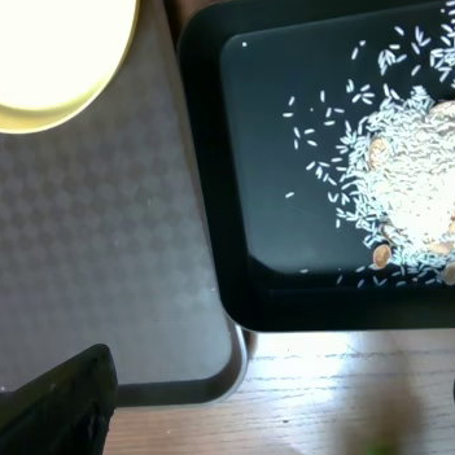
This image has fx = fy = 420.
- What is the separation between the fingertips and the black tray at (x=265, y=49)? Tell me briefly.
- The gap is 21.0 cm.
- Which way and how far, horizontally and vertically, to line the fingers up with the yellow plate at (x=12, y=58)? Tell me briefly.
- Adjust 18.1 cm left and 5.9 cm up.
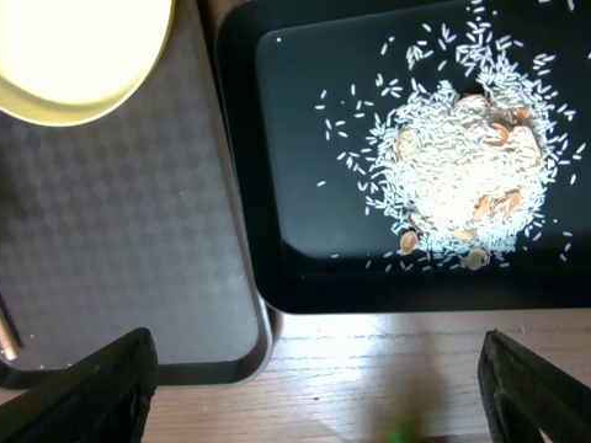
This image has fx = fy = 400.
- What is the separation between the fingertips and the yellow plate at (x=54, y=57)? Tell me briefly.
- The gap is 29.7 cm.
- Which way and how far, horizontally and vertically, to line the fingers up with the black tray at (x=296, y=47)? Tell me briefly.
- Adjust 1.2 cm left and 6.6 cm up.
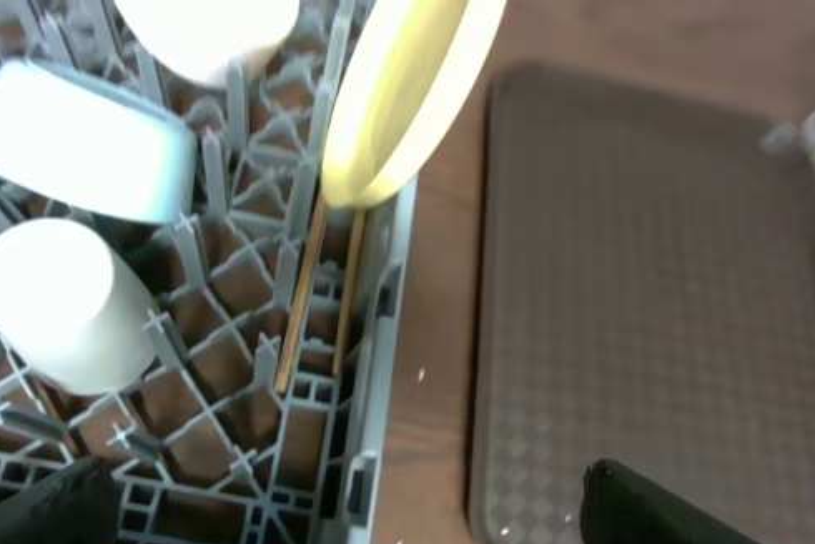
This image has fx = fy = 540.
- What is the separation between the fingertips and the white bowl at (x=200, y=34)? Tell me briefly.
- The gap is 28.3 cm.
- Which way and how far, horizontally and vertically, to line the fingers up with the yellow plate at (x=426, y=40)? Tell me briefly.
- Adjust 4.9 cm right and 7.0 cm up.
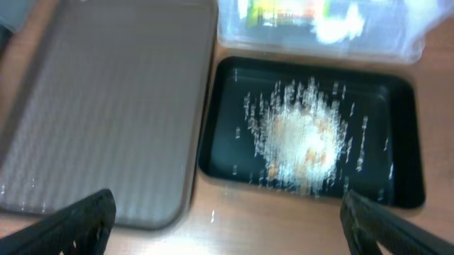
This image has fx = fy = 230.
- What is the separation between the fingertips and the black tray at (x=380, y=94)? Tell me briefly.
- The gap is 35.5 cm.
